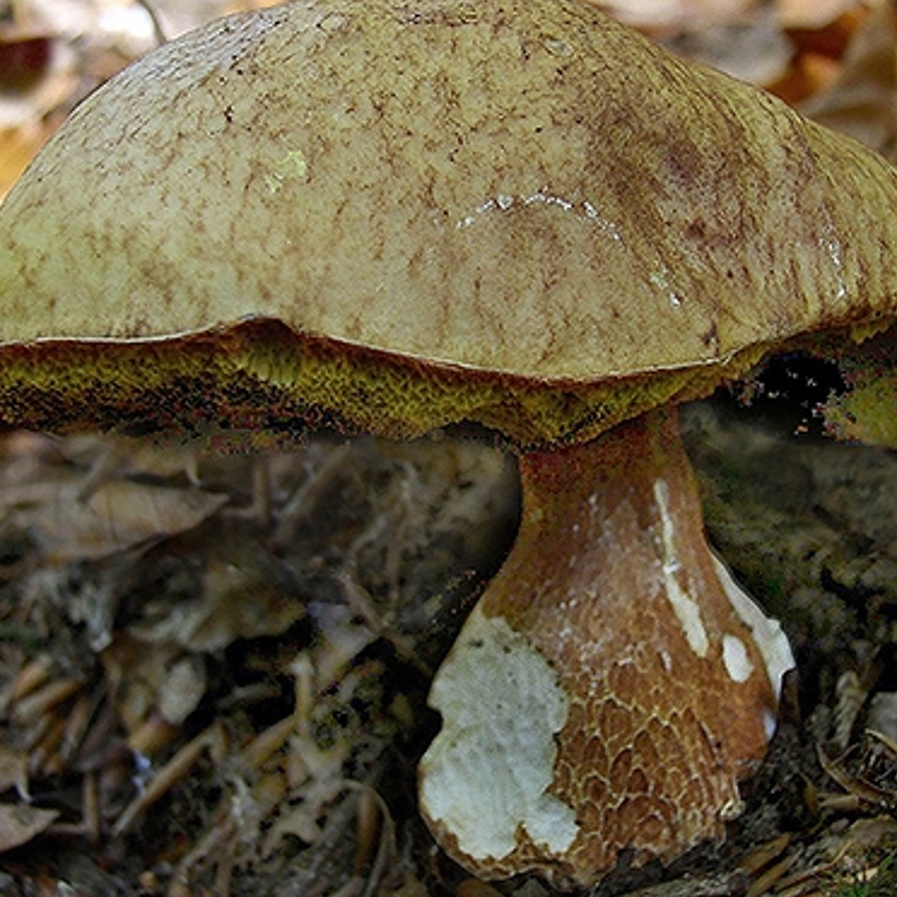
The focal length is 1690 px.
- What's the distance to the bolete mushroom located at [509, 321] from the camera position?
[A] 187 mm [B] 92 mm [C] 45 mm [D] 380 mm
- A
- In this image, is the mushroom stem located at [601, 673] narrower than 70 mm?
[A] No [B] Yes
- B
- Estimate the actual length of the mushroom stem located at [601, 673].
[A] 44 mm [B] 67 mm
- B
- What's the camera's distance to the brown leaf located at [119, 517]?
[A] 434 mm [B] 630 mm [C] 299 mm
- C
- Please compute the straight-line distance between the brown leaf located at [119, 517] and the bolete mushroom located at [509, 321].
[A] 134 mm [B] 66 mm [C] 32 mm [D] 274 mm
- A
